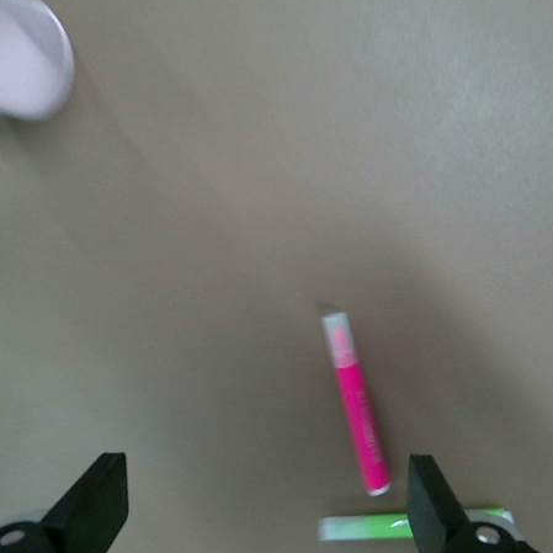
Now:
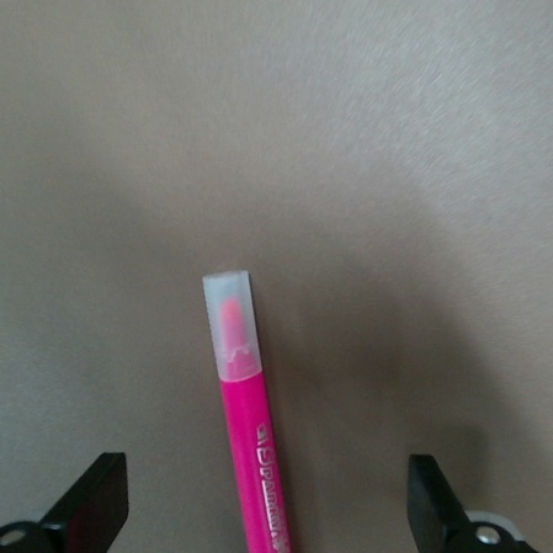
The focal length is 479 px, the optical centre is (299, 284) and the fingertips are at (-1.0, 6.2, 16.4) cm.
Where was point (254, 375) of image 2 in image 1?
[354, 364]
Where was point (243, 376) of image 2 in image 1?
[348, 364]
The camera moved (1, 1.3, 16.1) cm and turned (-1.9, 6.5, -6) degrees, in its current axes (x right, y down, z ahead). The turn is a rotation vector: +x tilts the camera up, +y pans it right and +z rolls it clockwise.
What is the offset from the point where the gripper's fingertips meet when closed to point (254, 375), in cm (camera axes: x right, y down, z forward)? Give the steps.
In image 1: (354, 364)
Lens distortion: small
With the camera's turn undone = (354, 364) rotated by (1.9, -6.5, 6) degrees = (292, 350)
Shift in x = 292 - 254 = 38 px
Pixels from centre = 292 - 299 = -7 px
Depth = (focal length * move right - pixels from centre * move ahead) / shift = (479 * 1 - (-7) * 16.1) / 38 = (479 - (-112.7)) / 38 = 591.7 / 38 = 15.6 cm
Right of the camera = (x - centre x) * depth / focal length = (254 - 299) * 15.6 / 479 = -1.5 cm
Down from the camera = (y - centre y) * depth / focal length = (375 - 284) * 15.6 / 479 = 3.0 cm
From the fingertips = (right, down, depth) - fingertips = (-1.5, 3.0, 15.6) - (-1.0, 6.2, 16.4) = (-0.5, -3.2, -0.8) cm
Would closing now pinch that exact spot? no
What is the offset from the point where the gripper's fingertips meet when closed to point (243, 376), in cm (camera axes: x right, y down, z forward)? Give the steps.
In image 1: (348, 364)
Lens distortion: small
With the camera's turn undone = (348, 364) rotated by (1.9, -6.5, 6) degrees = (286, 349)
Shift in x = 286 - 243 = 43 px
Pixels from centre = 286 - 299 = -13 px
Depth = (focal length * move right - pixels from centre * move ahead) / shift = (479 * 1 - (-13) * 16.1) / 43 = (479 - (-209.3)) / 43 = 688.3 / 43 = 16.0 cm
Right of the camera = (x - centre x) * depth / focal length = (243 - 299) * 16.0 / 479 = -1.9 cm
Down from the camera = (y - centre y) * depth / focal length = (376 - 284) * 16.0 / 479 = 3.1 cm
From the fingertips = (right, down, depth) - fingertips = (-1.9, 3.1, 16.0) - (-1.0, 6.2, 16.4) = (-0.9, -3.1, -0.4) cm
Would closing now pinch that exact spot? no
